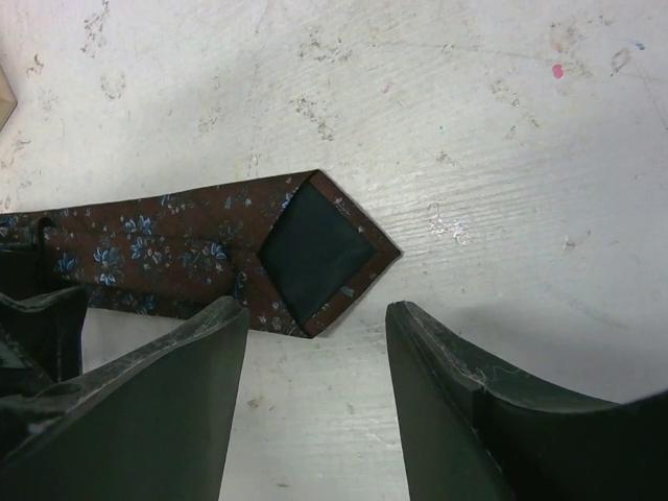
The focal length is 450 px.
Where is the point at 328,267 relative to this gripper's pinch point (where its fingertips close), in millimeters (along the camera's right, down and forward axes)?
(4, -10, 65)

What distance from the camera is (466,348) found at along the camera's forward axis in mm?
98

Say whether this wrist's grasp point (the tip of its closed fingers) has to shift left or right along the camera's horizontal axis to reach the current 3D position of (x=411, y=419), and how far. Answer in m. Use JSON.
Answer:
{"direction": "right", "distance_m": 0.026}

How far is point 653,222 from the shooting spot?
160mm

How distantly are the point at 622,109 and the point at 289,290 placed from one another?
0.511ft

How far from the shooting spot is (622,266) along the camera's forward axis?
0.16 meters

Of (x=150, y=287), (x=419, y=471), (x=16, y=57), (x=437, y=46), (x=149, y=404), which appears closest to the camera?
(x=149, y=404)

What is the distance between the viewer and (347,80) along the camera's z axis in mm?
214

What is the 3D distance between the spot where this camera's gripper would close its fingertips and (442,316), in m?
0.07

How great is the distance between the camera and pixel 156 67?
27.1 cm

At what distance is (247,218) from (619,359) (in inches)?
6.74

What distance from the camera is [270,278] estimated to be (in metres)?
0.23

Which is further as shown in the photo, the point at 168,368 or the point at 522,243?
the point at 522,243

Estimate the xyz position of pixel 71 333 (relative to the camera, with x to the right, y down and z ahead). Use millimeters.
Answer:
(-143, 45, 242)

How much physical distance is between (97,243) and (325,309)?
15.8cm

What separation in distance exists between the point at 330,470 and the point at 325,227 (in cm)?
11.6

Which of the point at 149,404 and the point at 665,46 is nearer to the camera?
the point at 149,404

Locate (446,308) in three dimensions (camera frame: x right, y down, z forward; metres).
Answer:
(0.047, 0.024, 0.192)

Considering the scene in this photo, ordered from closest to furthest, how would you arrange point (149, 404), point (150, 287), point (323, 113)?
point (149, 404) → point (323, 113) → point (150, 287)

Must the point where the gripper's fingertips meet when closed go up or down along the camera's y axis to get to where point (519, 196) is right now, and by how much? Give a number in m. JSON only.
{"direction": "up", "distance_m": 0.039}

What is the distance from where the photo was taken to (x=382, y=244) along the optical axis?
0.20 meters

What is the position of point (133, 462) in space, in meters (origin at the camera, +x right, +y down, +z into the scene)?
(-0.029, 0.030, 0.064)

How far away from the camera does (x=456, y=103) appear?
19.1cm

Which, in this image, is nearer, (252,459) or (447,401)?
(447,401)

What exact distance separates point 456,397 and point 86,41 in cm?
33.8

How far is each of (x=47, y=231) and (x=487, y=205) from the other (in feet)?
0.92

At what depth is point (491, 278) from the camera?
7.24 inches
